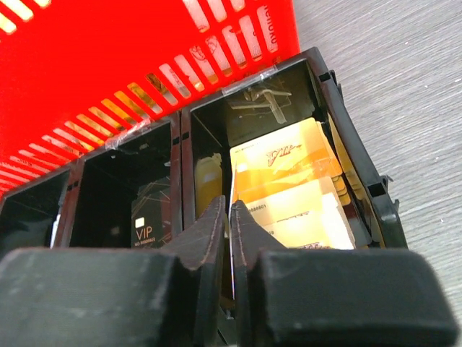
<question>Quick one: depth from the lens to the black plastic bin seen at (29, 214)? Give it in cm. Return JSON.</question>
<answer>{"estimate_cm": 32.5}</answer>
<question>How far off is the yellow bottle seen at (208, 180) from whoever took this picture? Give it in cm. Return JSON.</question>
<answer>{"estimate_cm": 22.8}</answer>
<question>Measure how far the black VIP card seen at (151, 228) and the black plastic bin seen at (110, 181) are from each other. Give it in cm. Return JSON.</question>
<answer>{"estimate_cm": 6.5}</answer>
